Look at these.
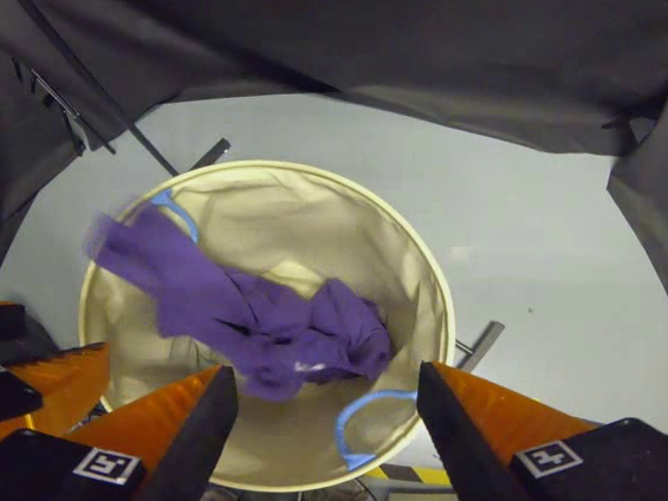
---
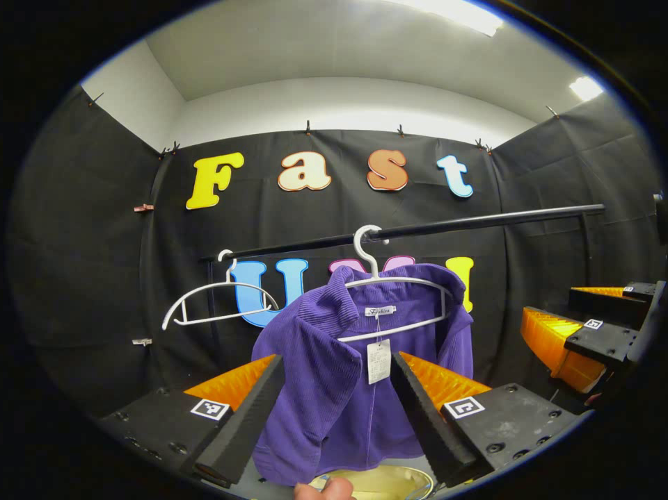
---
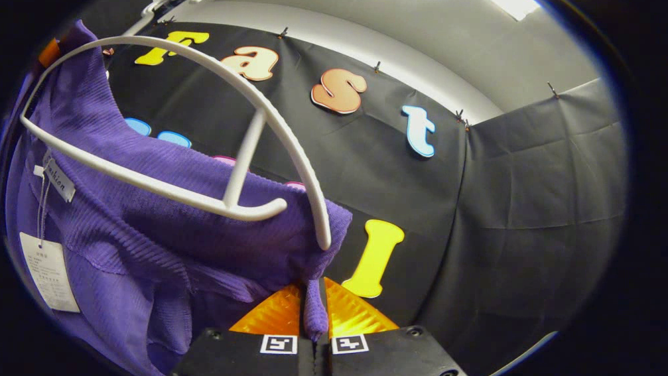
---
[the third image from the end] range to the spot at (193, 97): 96 cm
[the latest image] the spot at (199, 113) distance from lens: 52 cm
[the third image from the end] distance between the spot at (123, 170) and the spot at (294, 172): 86 cm
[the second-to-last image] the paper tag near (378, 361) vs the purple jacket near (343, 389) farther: the paper tag
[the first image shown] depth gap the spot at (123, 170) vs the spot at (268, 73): 16 cm
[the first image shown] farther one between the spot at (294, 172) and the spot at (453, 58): the spot at (453, 58)
